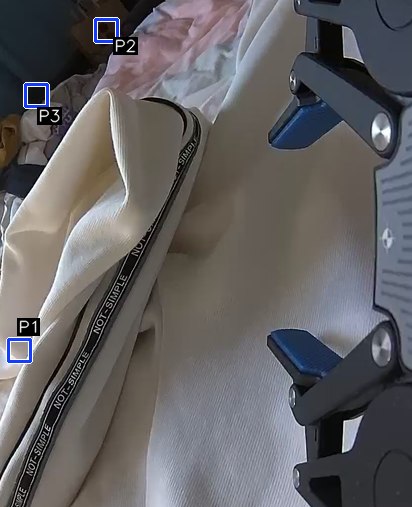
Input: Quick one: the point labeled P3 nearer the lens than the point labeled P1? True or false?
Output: False.
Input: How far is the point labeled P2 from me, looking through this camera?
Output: 153.1cm or so.
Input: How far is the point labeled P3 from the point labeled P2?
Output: Roughly 53.2cm.
